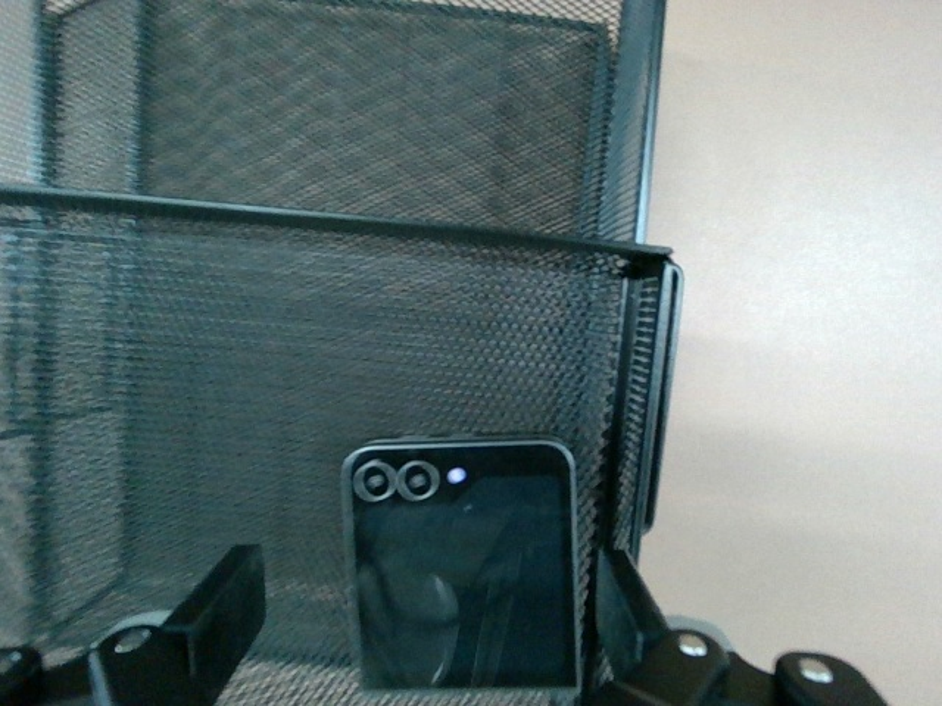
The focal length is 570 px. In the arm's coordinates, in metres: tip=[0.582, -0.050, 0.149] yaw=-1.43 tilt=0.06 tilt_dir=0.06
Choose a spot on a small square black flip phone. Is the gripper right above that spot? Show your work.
Small square black flip phone: at (458, 574)
Spot straight below the gripper: (439, 545)
Gap right in the image ≈ 0.006 m
Gap up in the image ≈ -0.009 m
Image right, in the arm's axes = (cos(yaw), sin(yaw)) = (cos(-1.43), sin(-1.43)) = (0.140, -0.990)
Image up, in the arm's axes = (-sin(yaw), cos(yaw)) = (0.990, 0.140)
Move = gap right · image right + gap up · image up = 0.006 · (0.140, -0.990) + (-0.009) · (0.990, 0.140) = (-0.008, -0.007) m
New position = tip + move = (0.582, -0.050) + (-0.008, -0.007) = (0.574, -0.057) m
Distance to move = √((-0.008)² + (-0.007)²) = 0.011 m
Lined up (within 0.02 m)? 0.011 < 0.02, so yes
